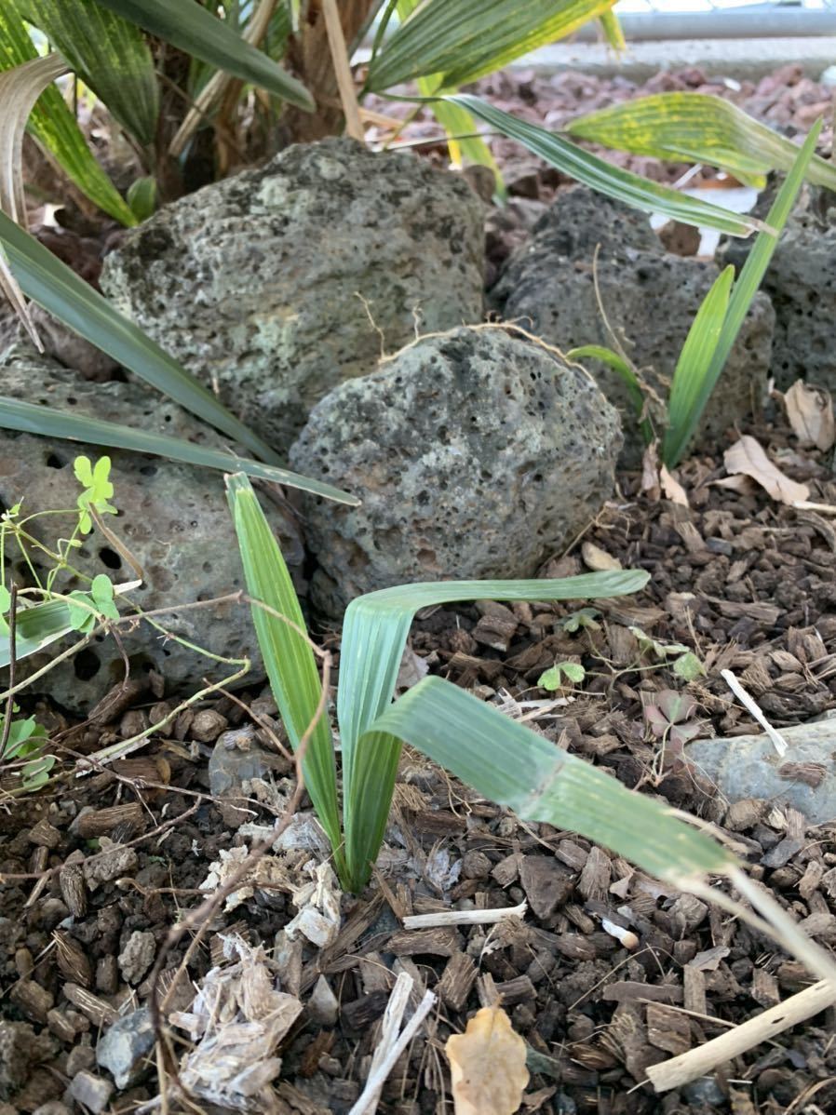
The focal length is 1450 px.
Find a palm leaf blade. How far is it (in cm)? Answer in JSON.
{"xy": [546, 782], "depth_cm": 53.9}
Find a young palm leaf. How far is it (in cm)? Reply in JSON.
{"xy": [287, 652], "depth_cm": 65.2}
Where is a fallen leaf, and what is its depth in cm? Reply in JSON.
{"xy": [762, 471], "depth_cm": 96.3}
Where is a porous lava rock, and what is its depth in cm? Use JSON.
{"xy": [455, 463], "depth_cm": 80.3}
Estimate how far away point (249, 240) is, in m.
0.88
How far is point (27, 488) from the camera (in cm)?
77.9
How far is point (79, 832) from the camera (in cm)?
71.0
